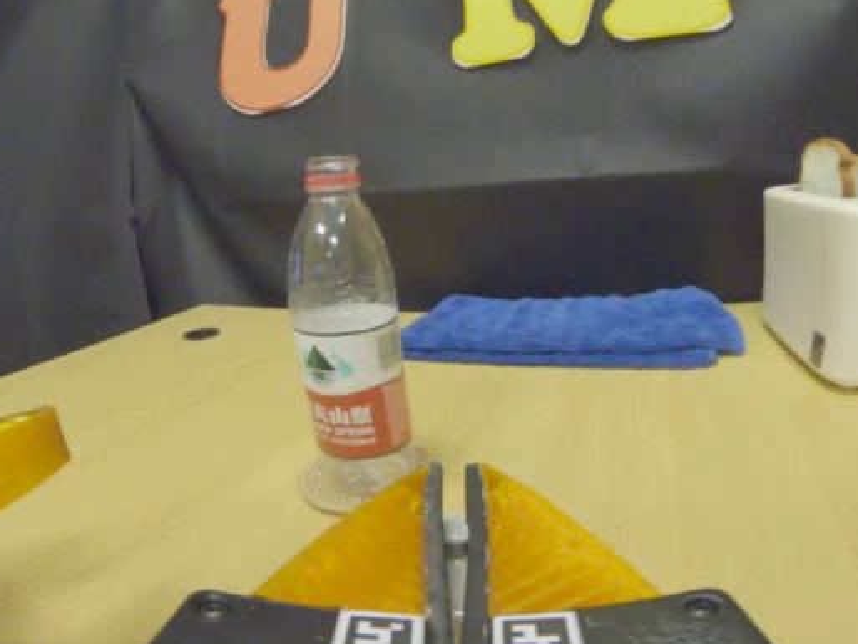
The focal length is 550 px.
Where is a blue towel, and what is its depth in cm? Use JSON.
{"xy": [666, 327], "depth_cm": 54.8}
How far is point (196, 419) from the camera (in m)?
0.46
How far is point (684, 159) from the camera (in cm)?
60.1
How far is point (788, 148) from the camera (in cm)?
54.1
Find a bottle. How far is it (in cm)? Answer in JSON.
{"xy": [340, 285], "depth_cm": 29.8}
